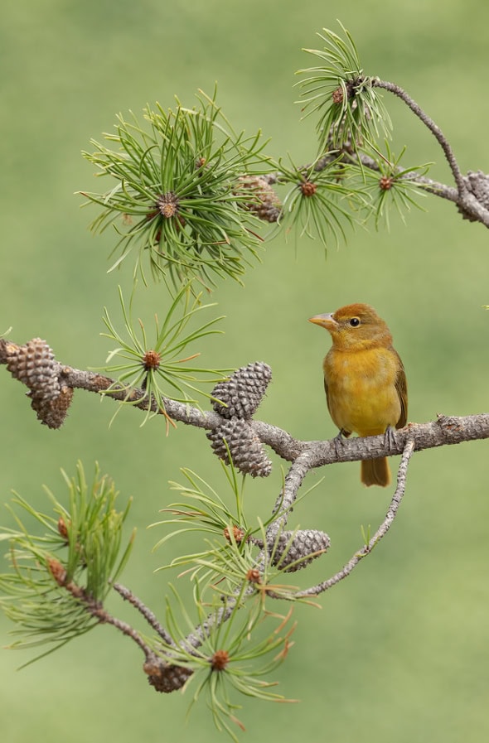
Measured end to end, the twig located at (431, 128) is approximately 103 mm.
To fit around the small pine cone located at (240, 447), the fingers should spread 27 mm.
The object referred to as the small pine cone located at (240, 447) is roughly 46 mm long.
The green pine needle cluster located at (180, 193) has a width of 129 mm.
